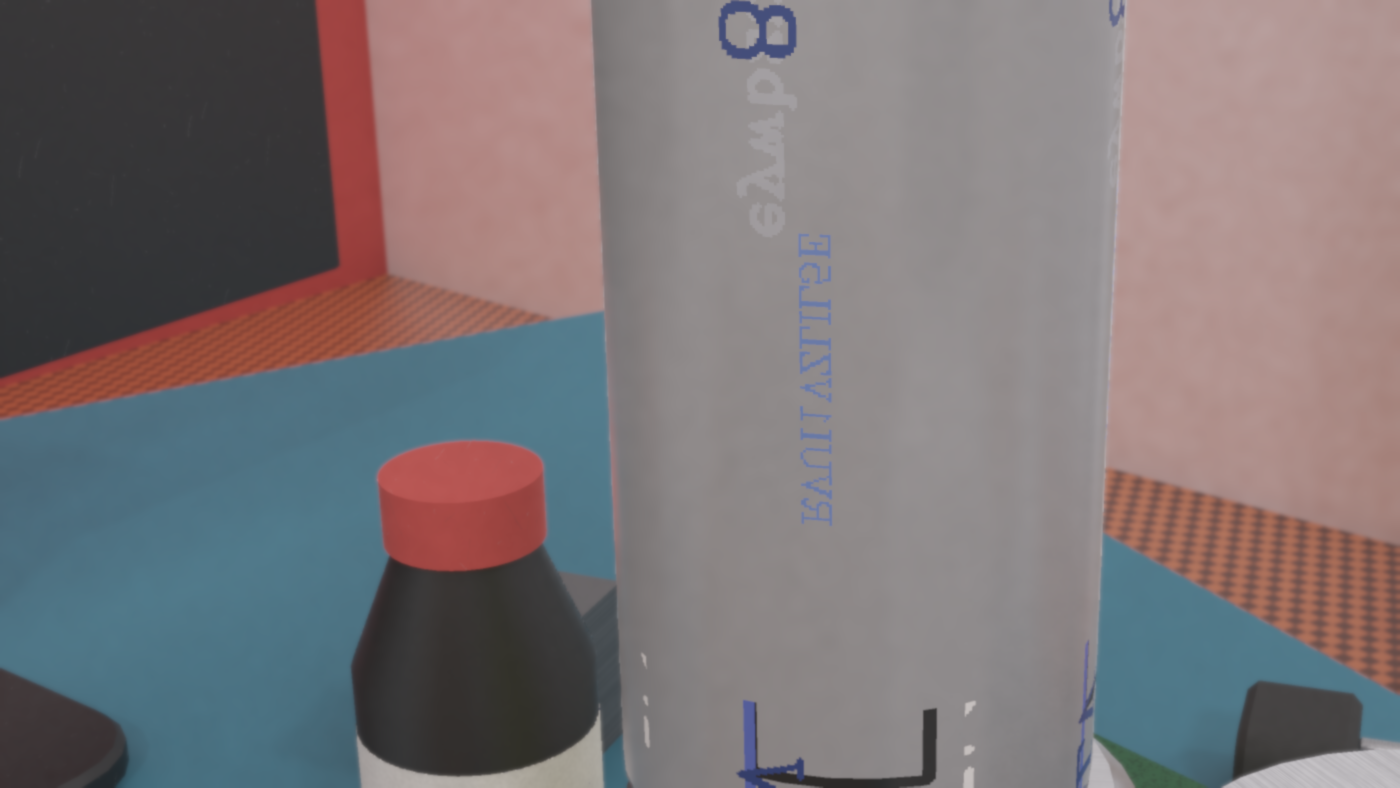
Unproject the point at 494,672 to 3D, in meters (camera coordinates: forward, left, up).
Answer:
(0.359, 0.037, -0.050)

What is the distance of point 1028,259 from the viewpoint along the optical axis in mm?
234

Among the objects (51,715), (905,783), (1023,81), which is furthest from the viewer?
(51,715)

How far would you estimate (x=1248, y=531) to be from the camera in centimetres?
290.8

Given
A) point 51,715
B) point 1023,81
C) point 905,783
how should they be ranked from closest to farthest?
point 1023,81
point 905,783
point 51,715

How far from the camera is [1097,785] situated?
0.932ft

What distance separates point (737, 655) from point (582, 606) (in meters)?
0.250

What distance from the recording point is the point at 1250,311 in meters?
2.907

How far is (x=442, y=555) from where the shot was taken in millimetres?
356

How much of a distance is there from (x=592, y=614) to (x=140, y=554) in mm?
205

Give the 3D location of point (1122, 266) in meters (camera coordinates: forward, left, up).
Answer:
(3.033, -0.636, 0.192)

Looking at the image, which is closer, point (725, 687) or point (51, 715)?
point (725, 687)

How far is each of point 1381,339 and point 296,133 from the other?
2418 mm

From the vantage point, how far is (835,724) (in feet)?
0.816

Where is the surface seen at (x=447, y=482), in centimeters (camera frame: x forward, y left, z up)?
(36.1, 4.5, -1.6)

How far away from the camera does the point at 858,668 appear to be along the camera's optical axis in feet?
0.806

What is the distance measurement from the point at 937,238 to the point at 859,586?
44mm

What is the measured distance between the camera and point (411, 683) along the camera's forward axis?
0.360 m

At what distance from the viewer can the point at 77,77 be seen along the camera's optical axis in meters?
0.545

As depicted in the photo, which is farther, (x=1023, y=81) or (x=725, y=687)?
(x=725, y=687)

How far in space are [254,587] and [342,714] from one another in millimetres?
90
